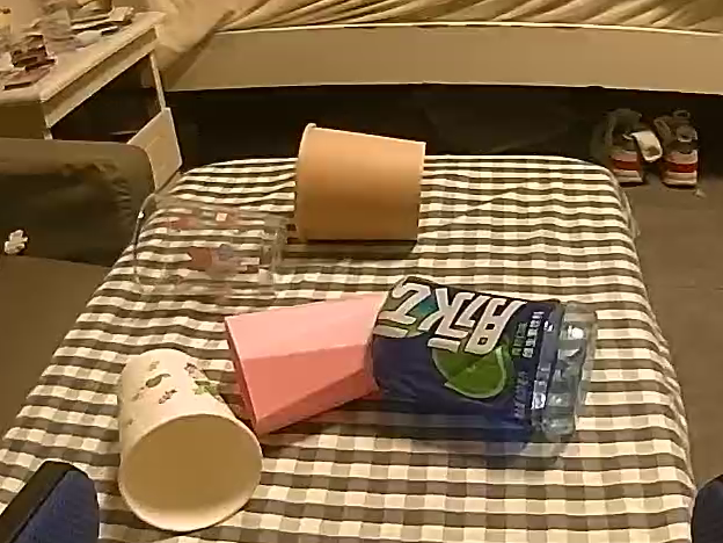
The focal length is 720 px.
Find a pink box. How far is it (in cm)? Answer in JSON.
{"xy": [298, 357], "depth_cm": 36.7}
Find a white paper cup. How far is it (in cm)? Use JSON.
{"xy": [189, 472], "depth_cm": 32.5}
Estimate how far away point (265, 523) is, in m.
0.340
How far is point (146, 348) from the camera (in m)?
0.454
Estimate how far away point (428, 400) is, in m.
0.377
